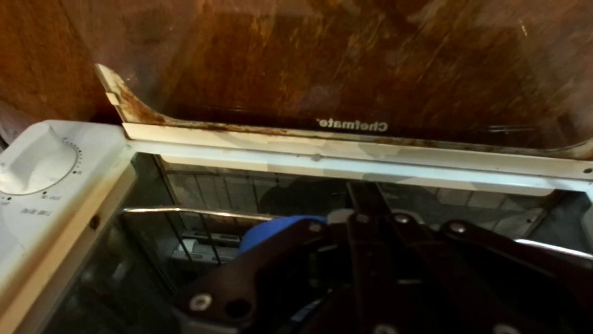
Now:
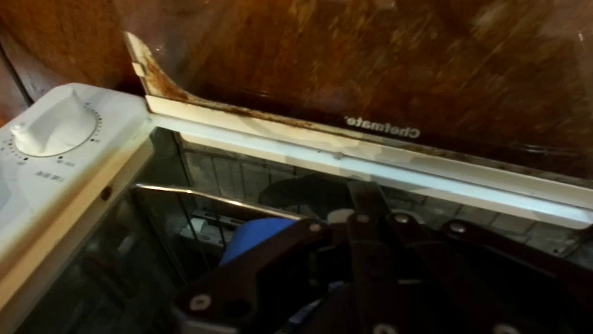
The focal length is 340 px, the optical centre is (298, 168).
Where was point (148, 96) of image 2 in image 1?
[125, 124]
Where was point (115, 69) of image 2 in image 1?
[88, 102]
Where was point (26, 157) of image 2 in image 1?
[9, 196]
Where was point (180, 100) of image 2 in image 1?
[157, 123]
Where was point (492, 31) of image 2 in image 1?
[437, 26]
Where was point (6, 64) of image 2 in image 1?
out of view
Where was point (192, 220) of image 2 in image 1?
[183, 240]
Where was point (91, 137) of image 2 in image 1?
[72, 169]
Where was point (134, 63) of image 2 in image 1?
[108, 93]
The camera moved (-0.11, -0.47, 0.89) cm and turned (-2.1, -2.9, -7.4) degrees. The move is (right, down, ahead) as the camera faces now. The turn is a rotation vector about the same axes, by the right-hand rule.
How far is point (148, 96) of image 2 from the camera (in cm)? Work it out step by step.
In image 1: (125, 124)
Lens distortion: small
Corrected for the turn = (125, 124) rotated by (2.1, 2.9, 7.4) degrees = (153, 92)
Disparity in x = 153 - 148 = 5 px, too small to triangulate
Depth ≈ 20.2 cm
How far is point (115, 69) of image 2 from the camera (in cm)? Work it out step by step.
In image 1: (88, 102)
Lens distortion: small
Corrected for the turn = (88, 102) rotated by (2.1, 2.9, 7.4) degrees = (120, 66)
Disparity in x = 120 - 115 = 5 px, too small to triangulate
Depth ≈ 23.2 cm
